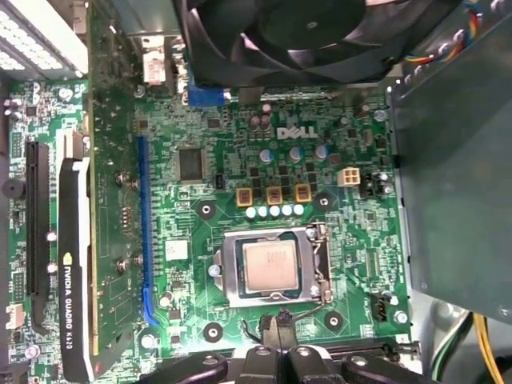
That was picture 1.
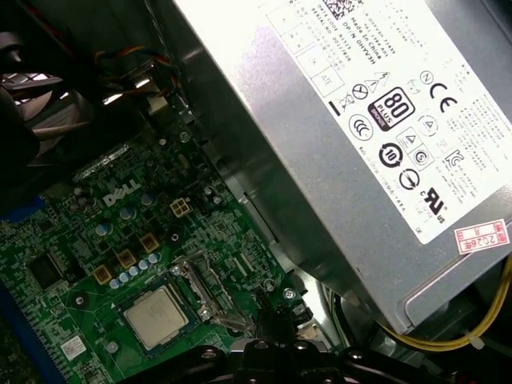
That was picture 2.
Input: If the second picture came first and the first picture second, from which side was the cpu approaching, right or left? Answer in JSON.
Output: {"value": "left"}
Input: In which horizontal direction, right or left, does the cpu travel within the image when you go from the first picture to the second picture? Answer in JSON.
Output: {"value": "left"}
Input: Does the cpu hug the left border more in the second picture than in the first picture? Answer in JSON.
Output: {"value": "yes"}
